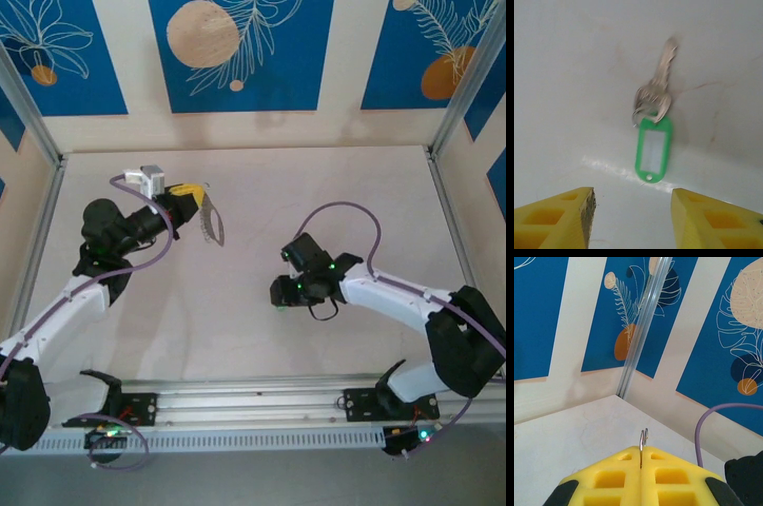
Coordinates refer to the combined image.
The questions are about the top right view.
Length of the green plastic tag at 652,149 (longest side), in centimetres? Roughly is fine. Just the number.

4

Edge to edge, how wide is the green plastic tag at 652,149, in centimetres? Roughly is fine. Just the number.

2

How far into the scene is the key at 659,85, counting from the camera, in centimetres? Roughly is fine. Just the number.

14

